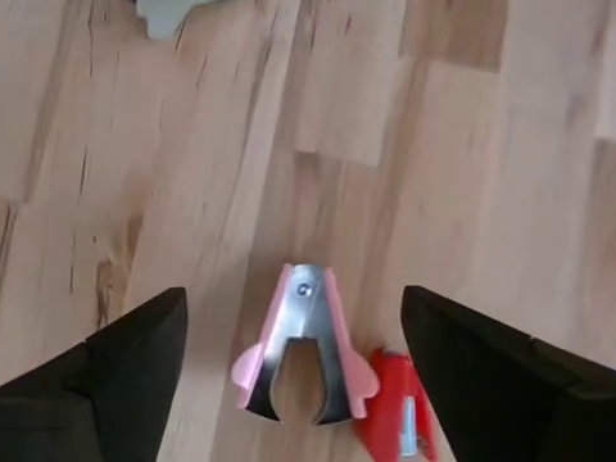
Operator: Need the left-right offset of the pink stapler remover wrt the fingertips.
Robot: Right by 0.4 cm
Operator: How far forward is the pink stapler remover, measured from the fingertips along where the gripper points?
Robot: 2.9 cm
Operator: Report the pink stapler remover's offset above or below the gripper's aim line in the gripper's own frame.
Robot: Down by 2.3 cm
